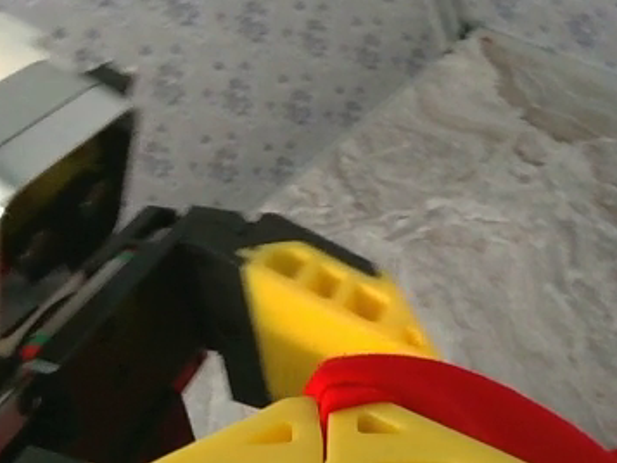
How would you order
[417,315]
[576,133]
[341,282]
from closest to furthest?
1. [341,282]
2. [417,315]
3. [576,133]

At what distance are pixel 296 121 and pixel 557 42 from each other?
31.7 cm

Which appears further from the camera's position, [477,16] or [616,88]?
[477,16]

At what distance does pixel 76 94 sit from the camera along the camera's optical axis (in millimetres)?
129

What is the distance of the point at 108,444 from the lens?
0.566 ft

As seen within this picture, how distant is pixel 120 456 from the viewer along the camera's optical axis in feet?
0.589

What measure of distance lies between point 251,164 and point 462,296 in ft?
1.092

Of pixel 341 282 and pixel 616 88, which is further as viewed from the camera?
pixel 616 88

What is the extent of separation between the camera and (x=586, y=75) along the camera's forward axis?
2.294 feet

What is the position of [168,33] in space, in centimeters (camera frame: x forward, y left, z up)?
(68.0, 14.4, 20.4)

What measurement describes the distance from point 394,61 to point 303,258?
2.356 ft

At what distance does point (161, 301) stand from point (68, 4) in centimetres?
52.2

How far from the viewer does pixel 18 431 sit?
0.156 m

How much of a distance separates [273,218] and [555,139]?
535 mm

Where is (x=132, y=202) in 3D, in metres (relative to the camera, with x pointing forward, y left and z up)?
(0.756, 0.197, 0.033)

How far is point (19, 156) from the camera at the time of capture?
0.380ft

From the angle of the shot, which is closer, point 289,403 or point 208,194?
point 289,403

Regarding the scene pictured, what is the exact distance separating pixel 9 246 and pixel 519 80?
0.697 m

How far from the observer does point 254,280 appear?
7.14 inches

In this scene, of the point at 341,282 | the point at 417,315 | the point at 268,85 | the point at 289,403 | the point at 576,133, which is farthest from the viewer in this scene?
the point at 268,85

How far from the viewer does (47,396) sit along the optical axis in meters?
0.157

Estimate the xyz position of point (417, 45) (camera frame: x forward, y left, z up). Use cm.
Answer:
(86.9, -14.3, 24.5)

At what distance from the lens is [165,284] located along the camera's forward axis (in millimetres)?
186
